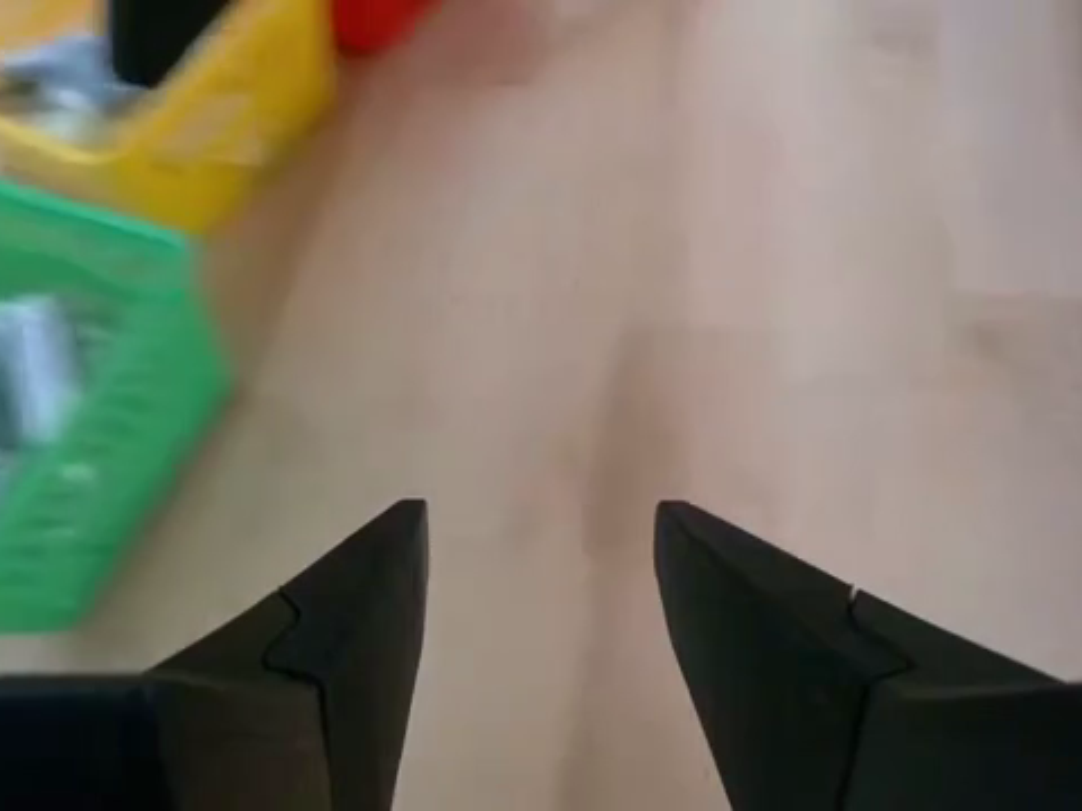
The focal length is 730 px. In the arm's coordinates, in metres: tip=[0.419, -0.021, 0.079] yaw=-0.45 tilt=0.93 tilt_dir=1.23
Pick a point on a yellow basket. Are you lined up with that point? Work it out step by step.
Yellow basket: at (57, 82)
Going straight down, the gripper lands at: (571, 671)
Gap right in the image ≈ -0.178 m
Gap up in the image ≈ 0.210 m
Image right, in the arm's axes = (cos(yaw), sin(yaw)) = (cos(-0.45), sin(-0.45)) = (0.900, -0.435)
Image up, in the arm's axes = (-sin(yaw), cos(yaw)) = (0.435, 0.900)
Move = gap right × image right + gap up × image up = -0.178 × (0.900, -0.435) + 0.210 × (0.435, 0.900) = (-0.069, 0.266) m
New position = tip + move = (0.419, -0.021) + (-0.069, 0.266) = (0.350, 0.245) m
Length of the move = √((-0.069)² + 0.266²) = 0.275 m
Lined up (within 0.02 m)? 0.275 ≥ 0.02, so no
